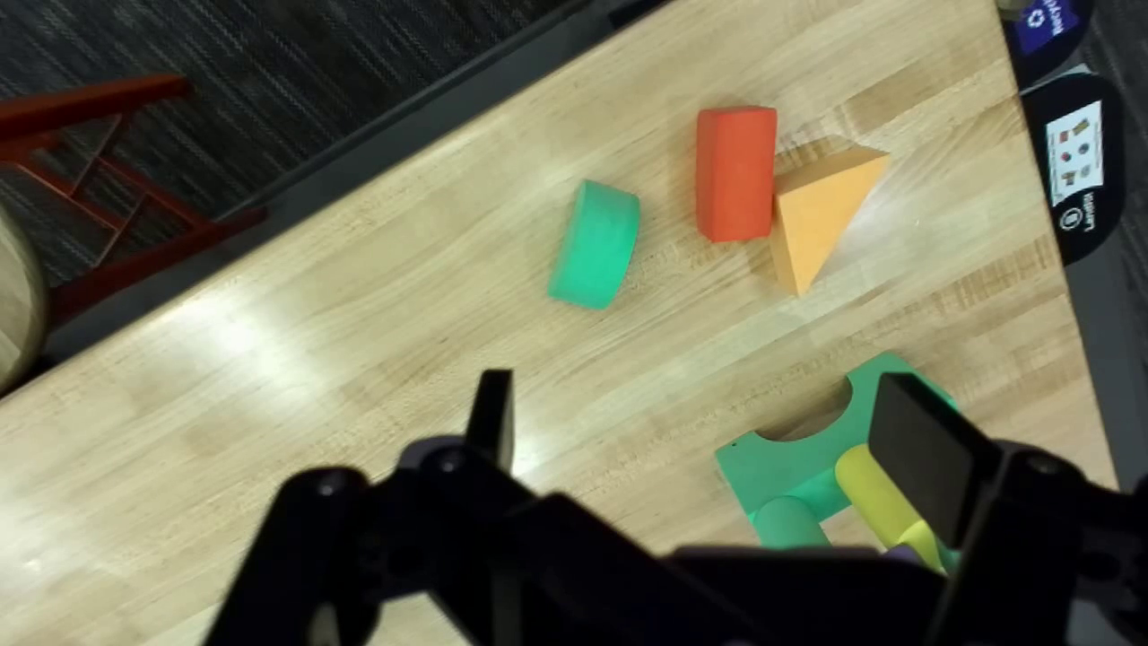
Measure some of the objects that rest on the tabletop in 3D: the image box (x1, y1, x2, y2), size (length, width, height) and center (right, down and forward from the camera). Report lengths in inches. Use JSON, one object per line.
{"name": "red rectangular block", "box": [696, 107, 778, 242], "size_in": [3.0, 1.6, 1.6], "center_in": [3.7, -3.7, 15.9]}

